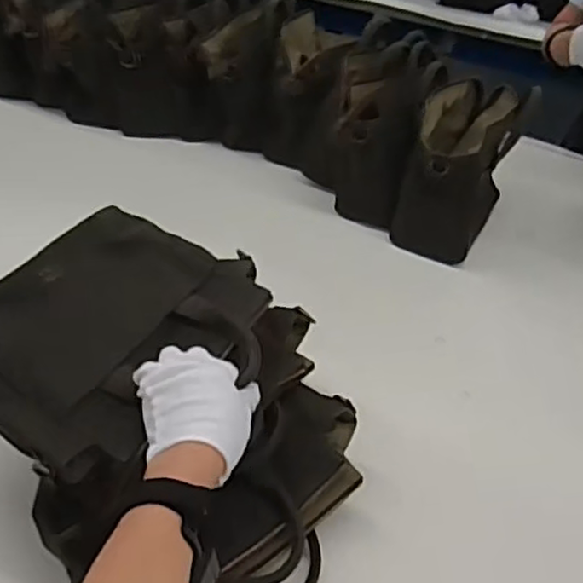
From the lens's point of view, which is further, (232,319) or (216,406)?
(232,319)

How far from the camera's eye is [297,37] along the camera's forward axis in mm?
1301

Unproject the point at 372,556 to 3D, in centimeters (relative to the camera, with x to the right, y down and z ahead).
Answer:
(8.4, 27.5, 70.6)

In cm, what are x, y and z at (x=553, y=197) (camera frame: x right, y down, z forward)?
(45.8, -16.5, 120.1)

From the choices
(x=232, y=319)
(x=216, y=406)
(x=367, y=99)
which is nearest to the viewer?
(x=216, y=406)

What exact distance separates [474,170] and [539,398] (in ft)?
1.064

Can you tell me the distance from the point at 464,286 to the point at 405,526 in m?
0.392

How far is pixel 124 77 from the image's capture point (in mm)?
1273

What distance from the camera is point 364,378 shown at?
2.747 feet

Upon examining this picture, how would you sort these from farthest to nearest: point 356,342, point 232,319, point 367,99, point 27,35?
point 27,35, point 367,99, point 356,342, point 232,319

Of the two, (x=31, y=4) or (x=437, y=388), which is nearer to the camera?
(x=437, y=388)

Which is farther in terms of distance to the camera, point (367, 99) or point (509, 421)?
point (367, 99)

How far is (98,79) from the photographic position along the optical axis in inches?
50.56

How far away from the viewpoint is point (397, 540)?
72.9 centimetres

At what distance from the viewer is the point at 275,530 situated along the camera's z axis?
24.52 inches

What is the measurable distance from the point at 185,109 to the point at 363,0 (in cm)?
164.9

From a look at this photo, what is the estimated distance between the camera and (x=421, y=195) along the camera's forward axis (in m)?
1.017

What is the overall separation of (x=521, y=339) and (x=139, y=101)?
82.4cm

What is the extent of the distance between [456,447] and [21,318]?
1.660ft

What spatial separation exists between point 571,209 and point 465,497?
0.616m

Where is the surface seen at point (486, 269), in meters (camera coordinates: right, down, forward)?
(0.297, -0.033, 1.045)

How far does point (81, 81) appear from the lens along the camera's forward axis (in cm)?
129.4

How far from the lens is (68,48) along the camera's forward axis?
4.109 ft
